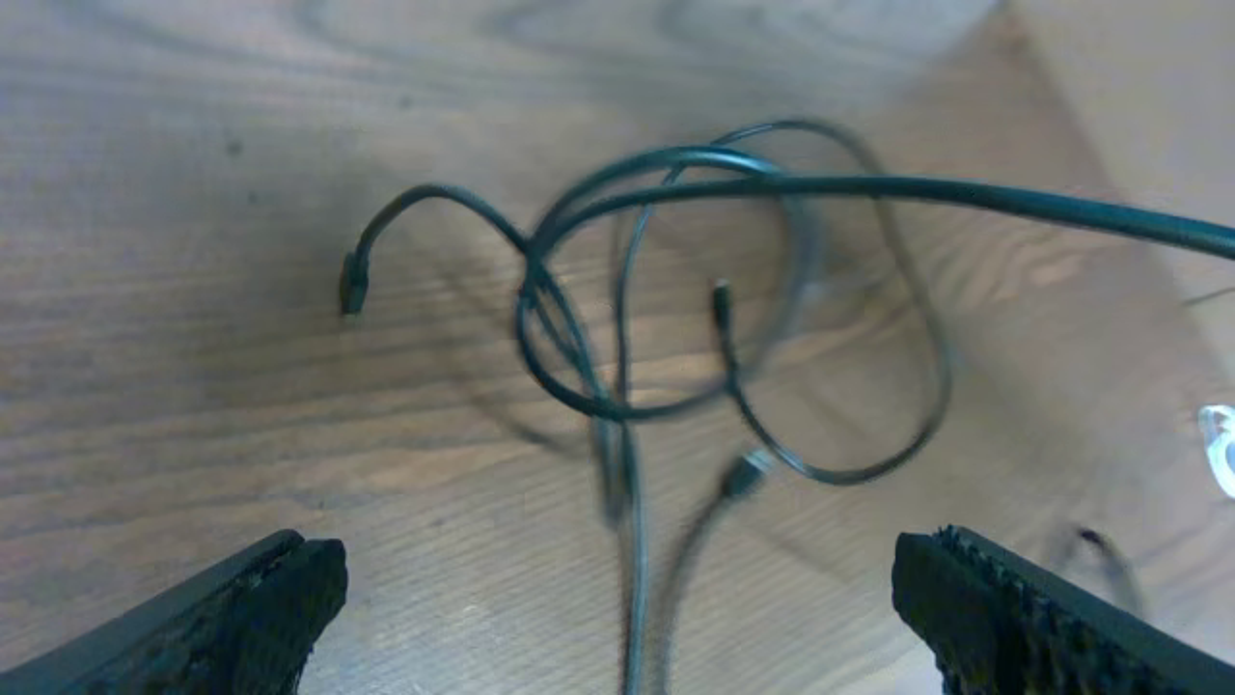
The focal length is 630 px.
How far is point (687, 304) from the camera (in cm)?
36.3
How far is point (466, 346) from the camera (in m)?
0.29
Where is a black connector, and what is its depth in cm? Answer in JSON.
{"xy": [354, 277], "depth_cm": 27.7}
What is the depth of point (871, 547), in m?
0.36
